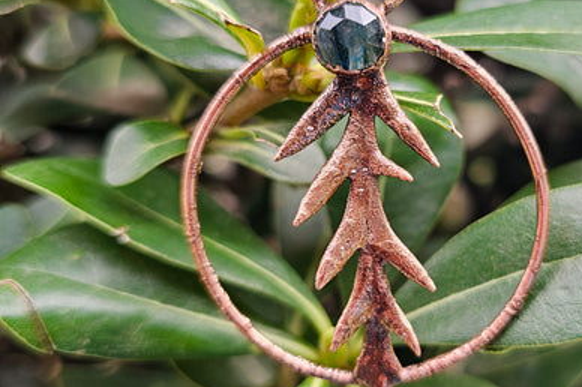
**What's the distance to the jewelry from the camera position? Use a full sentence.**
The jewelry sits 156 millimetres from the camera.

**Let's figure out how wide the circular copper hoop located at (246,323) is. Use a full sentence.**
The physical width of the circular copper hoop located at (246,323) comes out to 48 millimetres.

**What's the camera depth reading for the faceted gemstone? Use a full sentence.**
The camera is separated from the faceted gemstone by 147 millimetres.

